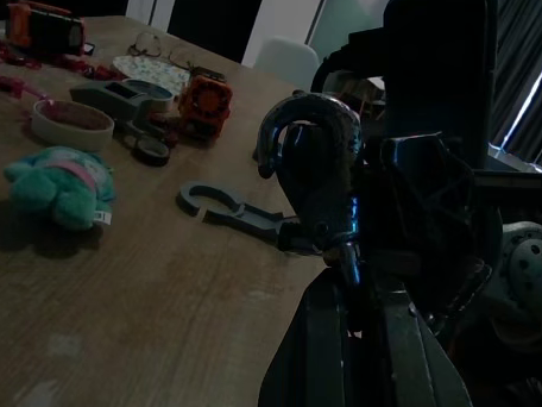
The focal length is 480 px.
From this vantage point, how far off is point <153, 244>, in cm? 41.0 centimeters
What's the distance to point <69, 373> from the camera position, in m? 0.275 meters
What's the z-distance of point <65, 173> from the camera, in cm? 38.3 centimeters
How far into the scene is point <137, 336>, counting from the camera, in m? 0.317 meters
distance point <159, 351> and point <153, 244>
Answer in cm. 11.9 centimeters
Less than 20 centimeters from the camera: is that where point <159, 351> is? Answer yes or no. no
